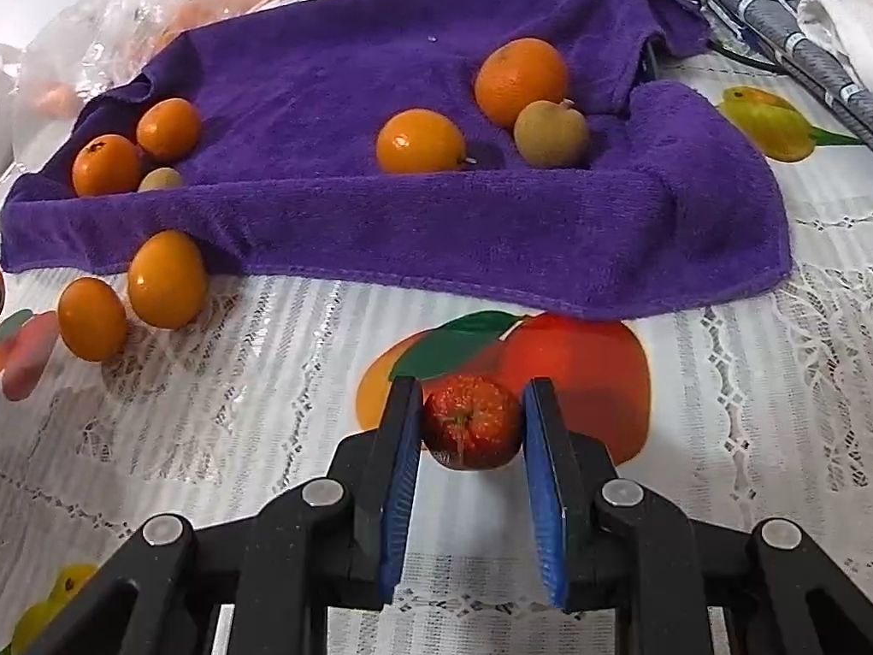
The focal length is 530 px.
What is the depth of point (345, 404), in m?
0.148
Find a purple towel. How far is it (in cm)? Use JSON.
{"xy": [672, 220], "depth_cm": 14.1}
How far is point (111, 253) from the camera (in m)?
0.199
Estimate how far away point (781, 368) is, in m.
0.130
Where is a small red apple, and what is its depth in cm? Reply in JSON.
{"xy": [472, 420], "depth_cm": 10.8}
